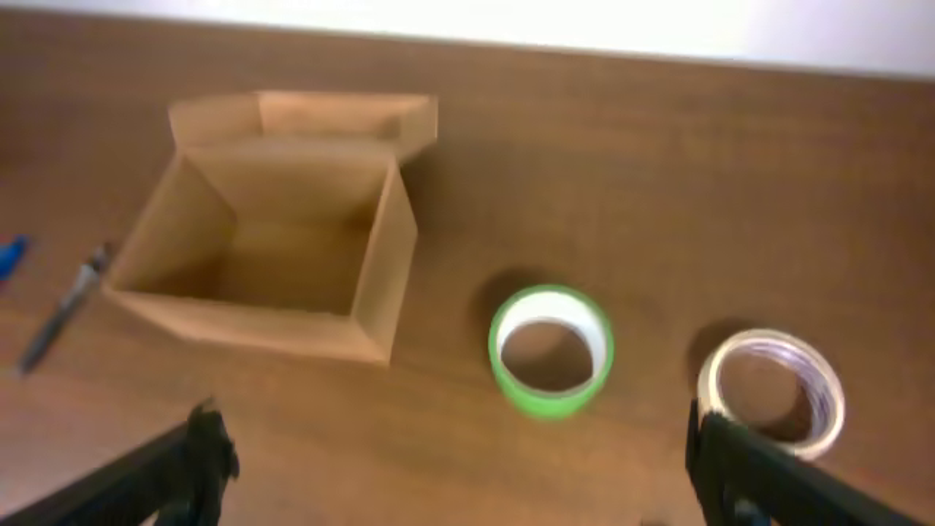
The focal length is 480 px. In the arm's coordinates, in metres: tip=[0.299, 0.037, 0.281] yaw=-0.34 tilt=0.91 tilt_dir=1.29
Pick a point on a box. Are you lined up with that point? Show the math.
Box: pixel (300, 263)
Where the gripper would land if it went straight down: (493, 489)
Gap right in the image: about -0.181 m
Gap up in the image: about 0.196 m
Image right, in the arm's axes = (cos(yaw), sin(yaw)) = (cos(-0.34), sin(-0.34)) = (0.943, -0.333)
Image up, in the arm's axes = (-sin(yaw), cos(yaw)) = (0.333, 0.943)
Move = gap right * image right + gap up * image up = -0.181 * (0.943, -0.333) + 0.196 * (0.333, 0.943) = (-0.105, 0.245) m
Target = tip + move = (0.299, 0.037) + (-0.105, 0.245) = (0.194, 0.282) m
Distance to move = sqrt((-0.105)^2 + 0.245^2) = 0.267 m
Lined up (within 0.02 m)? 0.267 >= 0.02, so no
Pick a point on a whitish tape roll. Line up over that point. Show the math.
Whitish tape roll: pixel (772, 393)
Where the gripper would land if it went straight down: (493, 489)
Gap right in the image: about 0.219 m
Gap up in the image: about 0.066 m
Image right, in the arm's axes = (cos(yaw), sin(yaw)) = (cos(-0.34), sin(-0.34)) = (0.943, -0.333)
Image up, in the arm's axes = (-sin(yaw), cos(yaw)) = (0.333, 0.943)
Move = gap right * image right + gap up * image up = 0.219 * (0.943, -0.333) + 0.066 * (0.333, 0.943) = (0.228, -0.011) m
Target = tip + move = (0.299, 0.037) + (0.228, -0.011) = (0.527, 0.026) m
Distance to move = sqrt(0.228^2 + (-0.011)^2) = 0.228 m
Lined up before the move (within 0.02 m)? 0.228 >= 0.02, so no
